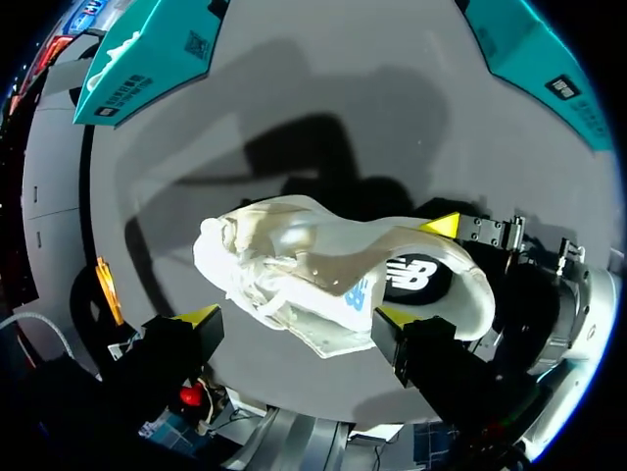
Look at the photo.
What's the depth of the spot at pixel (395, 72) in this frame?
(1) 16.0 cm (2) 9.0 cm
(1) 16.0 cm
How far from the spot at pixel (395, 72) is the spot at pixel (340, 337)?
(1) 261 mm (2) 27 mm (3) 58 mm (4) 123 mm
(1) 261 mm
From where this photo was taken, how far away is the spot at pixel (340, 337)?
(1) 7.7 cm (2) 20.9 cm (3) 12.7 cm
(3) 12.7 cm
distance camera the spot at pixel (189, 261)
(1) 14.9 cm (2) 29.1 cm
(2) 29.1 cm
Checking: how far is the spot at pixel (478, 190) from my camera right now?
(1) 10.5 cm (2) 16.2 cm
(2) 16.2 cm
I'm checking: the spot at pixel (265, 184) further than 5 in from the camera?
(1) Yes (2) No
(1) Yes
